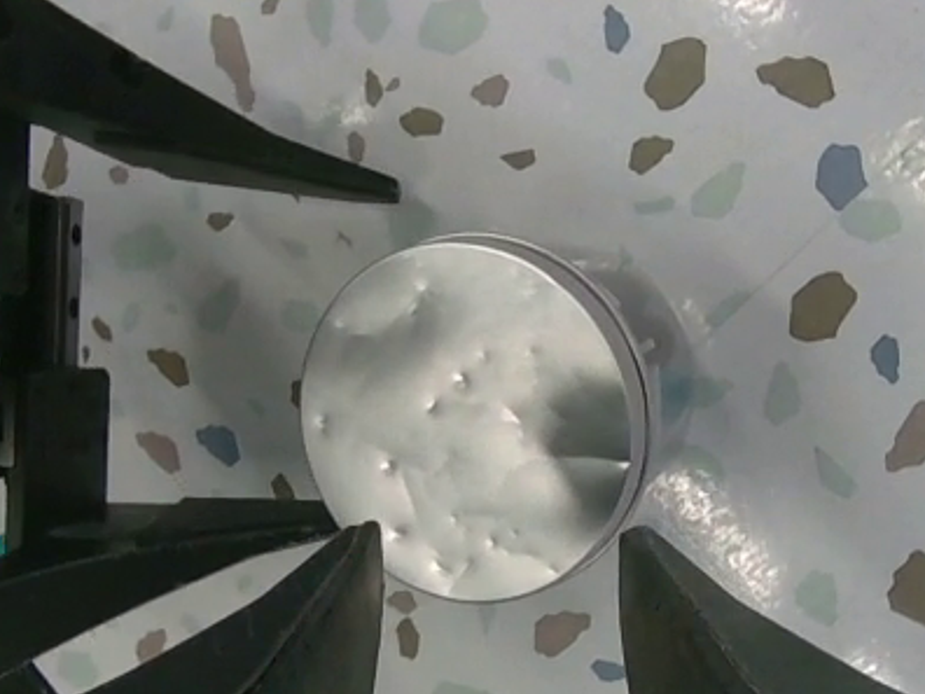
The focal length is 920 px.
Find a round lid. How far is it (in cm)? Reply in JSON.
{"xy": [470, 382], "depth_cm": 20.0}
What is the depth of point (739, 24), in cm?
23.0
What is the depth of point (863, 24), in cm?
21.9
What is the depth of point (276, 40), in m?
0.278
